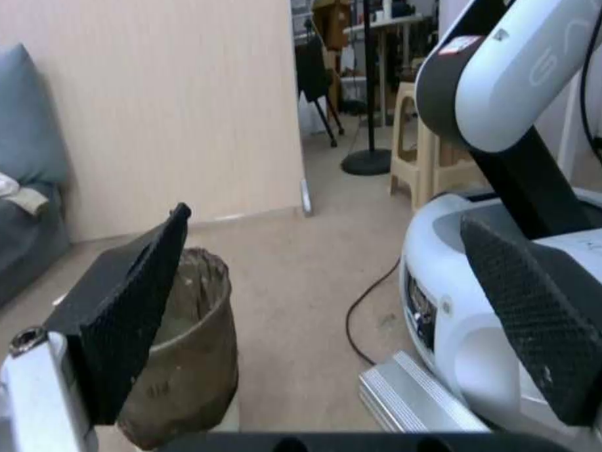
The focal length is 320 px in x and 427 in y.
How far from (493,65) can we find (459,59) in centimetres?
6.6

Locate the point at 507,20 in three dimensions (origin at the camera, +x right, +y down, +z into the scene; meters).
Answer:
(0.319, -0.239, 0.493)

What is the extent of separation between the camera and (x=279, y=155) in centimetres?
162.9

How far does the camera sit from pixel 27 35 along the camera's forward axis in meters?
1.42

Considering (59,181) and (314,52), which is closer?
(59,181)

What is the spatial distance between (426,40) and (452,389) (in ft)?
18.12

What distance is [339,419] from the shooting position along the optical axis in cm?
65.7

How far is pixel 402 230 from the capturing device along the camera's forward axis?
1.34 meters

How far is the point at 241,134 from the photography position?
1590mm

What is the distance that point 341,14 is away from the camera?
4.24 meters

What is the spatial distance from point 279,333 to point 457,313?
495 mm

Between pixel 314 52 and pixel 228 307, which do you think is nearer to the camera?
pixel 228 307

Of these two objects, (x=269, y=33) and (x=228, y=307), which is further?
(x=269, y=33)

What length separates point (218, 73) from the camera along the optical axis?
151.4 centimetres

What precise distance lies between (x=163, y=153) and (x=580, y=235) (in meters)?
1.58

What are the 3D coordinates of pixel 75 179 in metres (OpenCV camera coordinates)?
(-1.118, -0.172, 1.580)

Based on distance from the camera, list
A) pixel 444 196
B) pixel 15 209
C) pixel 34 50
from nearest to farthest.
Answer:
pixel 444 196
pixel 15 209
pixel 34 50

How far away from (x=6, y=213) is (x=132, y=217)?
0.49 m

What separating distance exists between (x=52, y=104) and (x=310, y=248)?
1.31m

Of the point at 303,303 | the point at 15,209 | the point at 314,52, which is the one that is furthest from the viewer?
the point at 314,52

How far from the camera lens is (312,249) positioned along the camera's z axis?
130.8 centimetres

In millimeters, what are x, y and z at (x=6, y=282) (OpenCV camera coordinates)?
(-1137, 164, 1226)

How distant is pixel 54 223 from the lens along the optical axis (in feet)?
4.86
